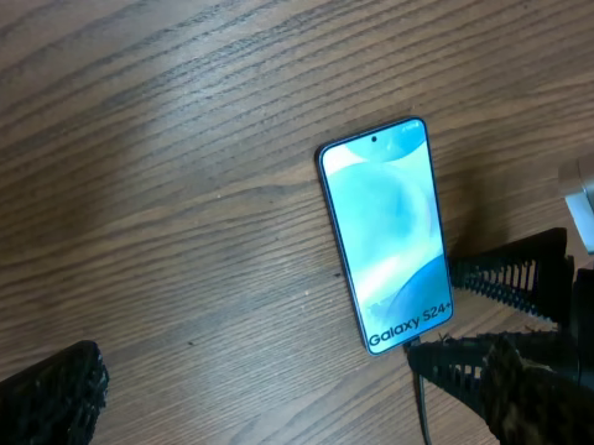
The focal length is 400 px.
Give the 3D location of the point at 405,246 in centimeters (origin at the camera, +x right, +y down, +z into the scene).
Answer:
(7.3, 1.6, 27.2)

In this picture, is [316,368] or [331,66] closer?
[331,66]

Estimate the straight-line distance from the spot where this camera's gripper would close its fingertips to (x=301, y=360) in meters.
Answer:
0.195

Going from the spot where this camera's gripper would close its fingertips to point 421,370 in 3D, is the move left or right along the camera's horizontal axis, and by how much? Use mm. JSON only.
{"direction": "right", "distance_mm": 69}

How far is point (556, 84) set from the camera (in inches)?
11.43

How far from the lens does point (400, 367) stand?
0.314 metres

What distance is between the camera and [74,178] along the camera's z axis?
0.670 feet

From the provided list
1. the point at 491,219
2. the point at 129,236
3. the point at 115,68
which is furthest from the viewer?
the point at 491,219

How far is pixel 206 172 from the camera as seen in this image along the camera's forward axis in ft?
0.738

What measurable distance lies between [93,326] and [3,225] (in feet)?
0.233

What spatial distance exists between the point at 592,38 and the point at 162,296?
34.9cm

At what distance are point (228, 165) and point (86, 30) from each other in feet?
0.304

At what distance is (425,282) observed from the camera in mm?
286

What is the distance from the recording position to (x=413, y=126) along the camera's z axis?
25.0cm

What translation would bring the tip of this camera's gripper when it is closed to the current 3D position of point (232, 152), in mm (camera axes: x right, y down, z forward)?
(-37, -73, 132)

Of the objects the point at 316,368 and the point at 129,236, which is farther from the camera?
the point at 316,368

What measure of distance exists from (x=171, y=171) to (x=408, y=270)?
169 millimetres

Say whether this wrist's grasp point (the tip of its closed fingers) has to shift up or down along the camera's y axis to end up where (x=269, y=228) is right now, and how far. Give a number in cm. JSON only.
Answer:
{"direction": "up", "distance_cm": 3.1}

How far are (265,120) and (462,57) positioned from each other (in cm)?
13.8

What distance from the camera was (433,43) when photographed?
250 mm

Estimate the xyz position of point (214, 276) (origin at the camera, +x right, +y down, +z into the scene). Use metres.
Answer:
(-0.049, 0.032, 0.243)

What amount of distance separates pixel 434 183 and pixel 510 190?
0.080m

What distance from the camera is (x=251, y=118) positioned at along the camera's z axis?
22.5 cm

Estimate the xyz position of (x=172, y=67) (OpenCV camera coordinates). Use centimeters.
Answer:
(-6.3, -7.9, 20.6)

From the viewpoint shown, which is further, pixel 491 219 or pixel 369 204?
pixel 491 219

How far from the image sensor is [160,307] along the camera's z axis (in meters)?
0.237

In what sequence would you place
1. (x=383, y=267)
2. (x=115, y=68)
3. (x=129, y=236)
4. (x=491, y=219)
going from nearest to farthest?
(x=115, y=68) → (x=129, y=236) → (x=383, y=267) → (x=491, y=219)
